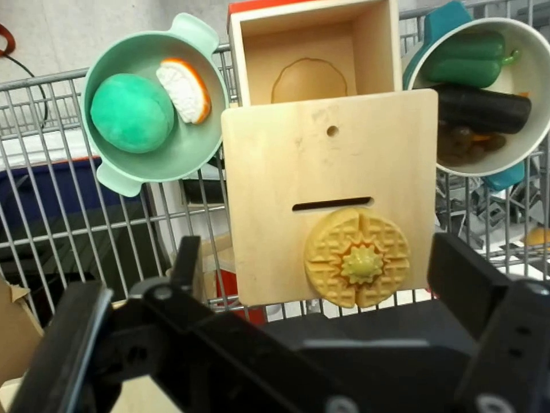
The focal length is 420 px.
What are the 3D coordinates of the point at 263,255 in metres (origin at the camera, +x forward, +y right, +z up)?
(0.312, -0.009, -0.036)

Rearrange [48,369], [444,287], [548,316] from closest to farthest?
[48,369] → [548,316] → [444,287]

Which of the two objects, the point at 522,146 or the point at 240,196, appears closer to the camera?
the point at 240,196

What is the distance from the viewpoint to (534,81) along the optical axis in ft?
1.220

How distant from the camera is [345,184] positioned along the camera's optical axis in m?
0.304

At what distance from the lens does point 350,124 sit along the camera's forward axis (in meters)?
0.293

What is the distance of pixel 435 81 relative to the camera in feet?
1.238

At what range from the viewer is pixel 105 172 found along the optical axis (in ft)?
1.112

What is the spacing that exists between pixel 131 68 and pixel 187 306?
0.963ft

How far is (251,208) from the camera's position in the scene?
301 millimetres

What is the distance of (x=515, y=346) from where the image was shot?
90 mm

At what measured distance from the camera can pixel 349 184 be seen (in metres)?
0.304

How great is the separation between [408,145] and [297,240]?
102mm

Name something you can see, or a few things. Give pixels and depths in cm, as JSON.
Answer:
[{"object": "wooden box", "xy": [271, 166], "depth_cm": 29.4}, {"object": "green plush ball", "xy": [133, 112], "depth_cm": 31.3}, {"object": "pale green bowl", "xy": [195, 146], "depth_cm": 36.6}, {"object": "yellow round toy", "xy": [360, 258], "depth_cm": 29.4}]

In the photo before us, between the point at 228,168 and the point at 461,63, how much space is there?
0.718ft

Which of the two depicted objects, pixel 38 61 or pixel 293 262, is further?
pixel 38 61

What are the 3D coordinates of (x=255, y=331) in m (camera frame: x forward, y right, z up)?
(0.091, -0.004, -0.027)

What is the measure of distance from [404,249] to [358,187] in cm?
5.3
